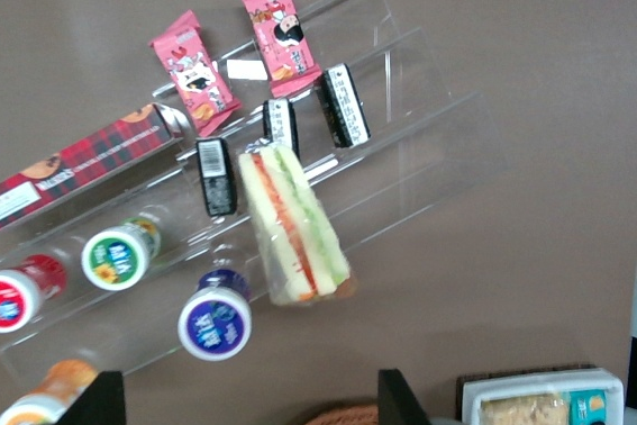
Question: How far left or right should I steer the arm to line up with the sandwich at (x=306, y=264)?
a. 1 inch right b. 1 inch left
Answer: a

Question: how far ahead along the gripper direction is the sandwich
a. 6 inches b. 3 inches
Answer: a

